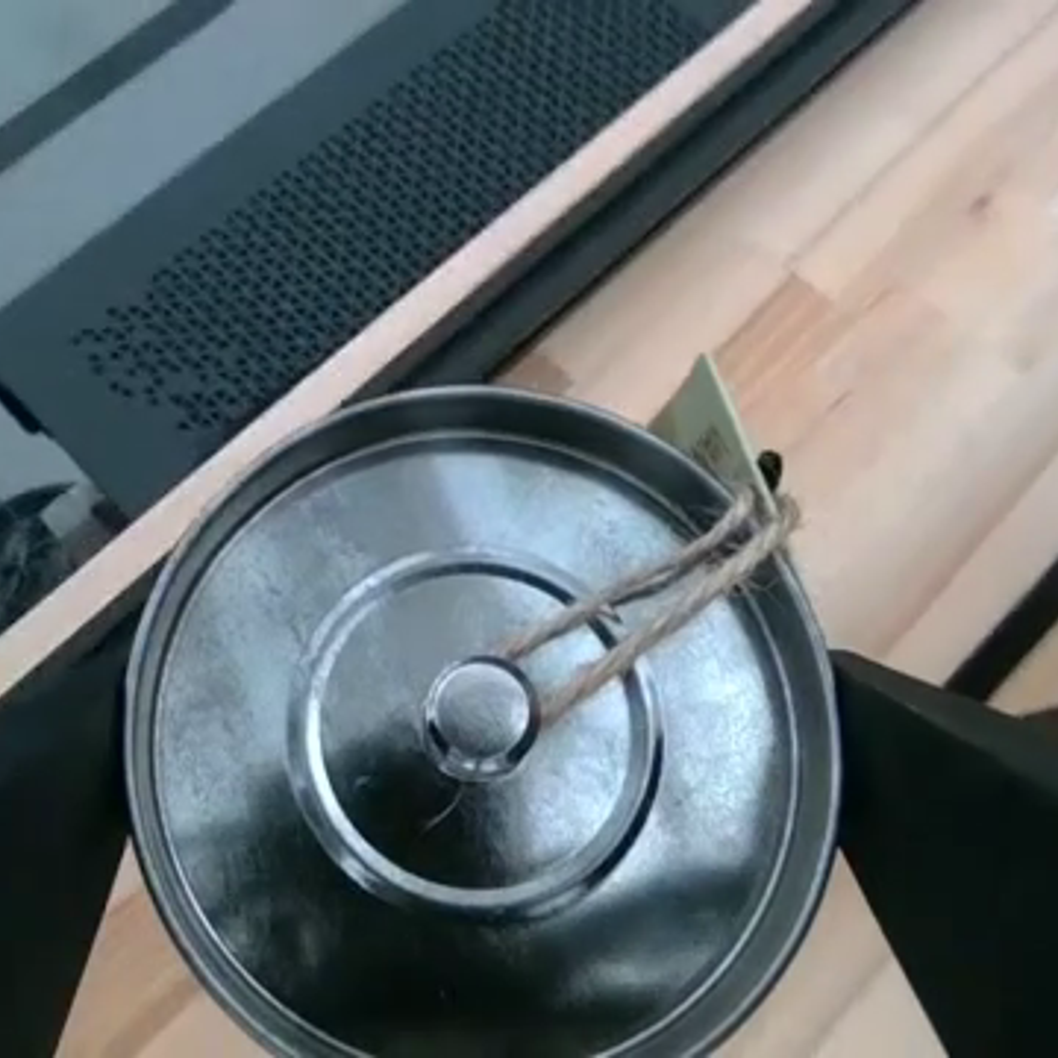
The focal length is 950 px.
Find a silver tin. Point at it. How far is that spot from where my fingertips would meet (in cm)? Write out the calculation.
Where the fingertips would meet: pixel (484, 704), depth: about 11.0 cm
Silver tin: pixel (456, 880), depth: about 9.4 cm
Forward = object depth - fingertip depth = 9.4 - 11.0 = -1.6 cm
Right of the fingertips: about -0.4 cm
Down from the fingertips: about 1.5 cm
Total distance = sqrt(forward^2 + right^2 + down^2) = sqrt((-1.6)^2 + (-0.4)^2 + 1.5^2) = 2.2 cm
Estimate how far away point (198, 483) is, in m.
0.280
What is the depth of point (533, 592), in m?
0.105
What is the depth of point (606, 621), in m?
0.103
